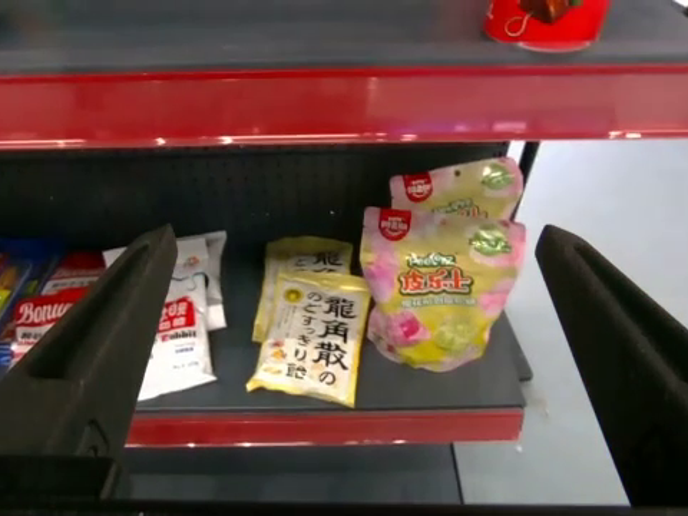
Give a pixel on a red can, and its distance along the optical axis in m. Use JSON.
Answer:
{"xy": [548, 20], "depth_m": 0.258}

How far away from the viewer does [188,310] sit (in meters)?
0.606

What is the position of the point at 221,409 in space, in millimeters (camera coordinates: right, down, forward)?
(-147, 181, 556)

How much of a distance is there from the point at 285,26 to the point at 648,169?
1.787 m

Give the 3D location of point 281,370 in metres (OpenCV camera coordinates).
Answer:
(-0.076, 0.138, 0.571)

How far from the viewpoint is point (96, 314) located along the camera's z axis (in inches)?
3.50

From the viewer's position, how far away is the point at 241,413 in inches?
21.87

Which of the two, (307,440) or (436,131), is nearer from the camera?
(436,131)

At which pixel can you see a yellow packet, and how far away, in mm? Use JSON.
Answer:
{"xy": [308, 337], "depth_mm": 601}

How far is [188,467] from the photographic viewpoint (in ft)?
2.927

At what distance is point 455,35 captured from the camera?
28.8 centimetres

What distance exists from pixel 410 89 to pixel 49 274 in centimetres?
65.2

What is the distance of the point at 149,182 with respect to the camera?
2.186 feet

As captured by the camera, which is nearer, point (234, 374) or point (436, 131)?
point (436, 131)

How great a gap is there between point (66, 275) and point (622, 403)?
746mm

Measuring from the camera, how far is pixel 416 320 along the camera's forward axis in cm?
55.8

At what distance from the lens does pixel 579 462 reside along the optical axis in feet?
3.393

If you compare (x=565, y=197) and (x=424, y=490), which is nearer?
(x=424, y=490)

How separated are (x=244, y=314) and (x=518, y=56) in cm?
49.4
